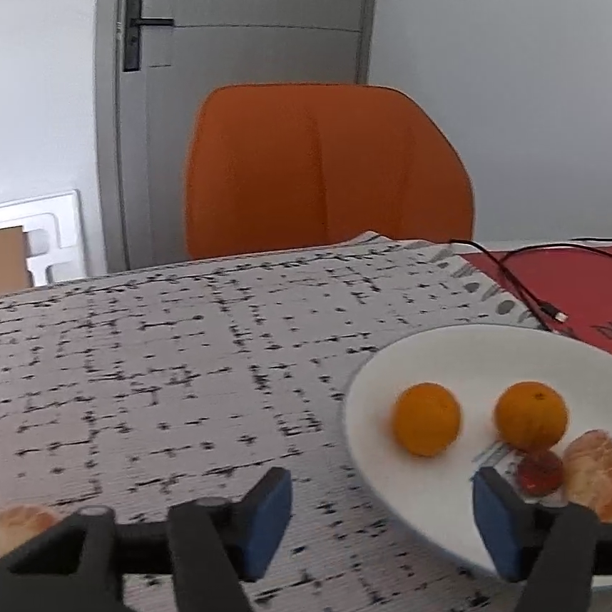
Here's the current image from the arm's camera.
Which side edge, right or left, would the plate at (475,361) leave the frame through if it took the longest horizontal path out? left
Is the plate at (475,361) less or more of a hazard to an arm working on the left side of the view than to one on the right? less
